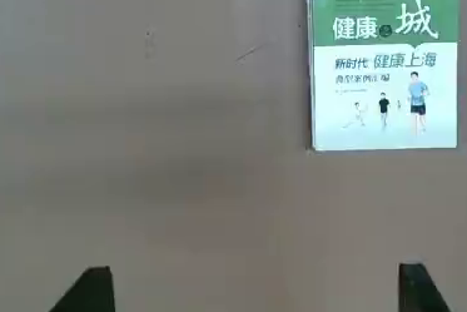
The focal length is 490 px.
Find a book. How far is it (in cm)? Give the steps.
Position in the image: (381, 1)
Endpoints: (309, 49), (457, 46)
Span in the image = √((457 − 309)² + (49 − 46)²) = 148 px
Actual span ≈ 17.7 cm
Distance = focal length × actual span ÷ span in the image = 490 × 17.7 ÷ 148 = 58.6 cm
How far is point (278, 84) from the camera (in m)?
0.62
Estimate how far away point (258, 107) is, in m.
0.63
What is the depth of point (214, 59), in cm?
61.6
